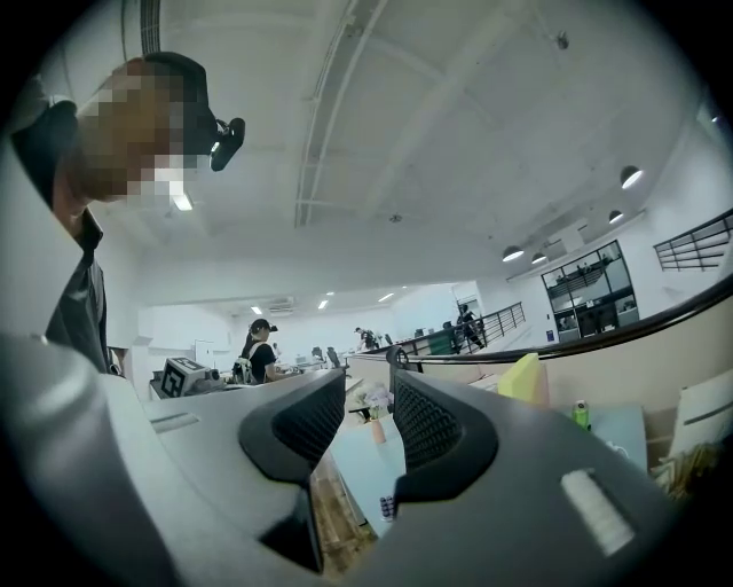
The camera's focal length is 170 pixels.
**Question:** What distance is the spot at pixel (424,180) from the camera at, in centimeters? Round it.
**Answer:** 272 centimeters.

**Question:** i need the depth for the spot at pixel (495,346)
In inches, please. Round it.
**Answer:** Somewhere near 171 inches.

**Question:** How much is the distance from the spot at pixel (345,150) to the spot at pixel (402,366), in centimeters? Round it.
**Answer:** Estimated: 260 centimeters.

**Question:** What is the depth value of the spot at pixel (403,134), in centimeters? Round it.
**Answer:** Approximately 185 centimeters.

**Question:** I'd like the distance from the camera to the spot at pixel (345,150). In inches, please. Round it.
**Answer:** It's roughly 77 inches from the lens.

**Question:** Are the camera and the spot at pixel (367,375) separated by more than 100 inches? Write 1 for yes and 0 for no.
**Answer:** 0

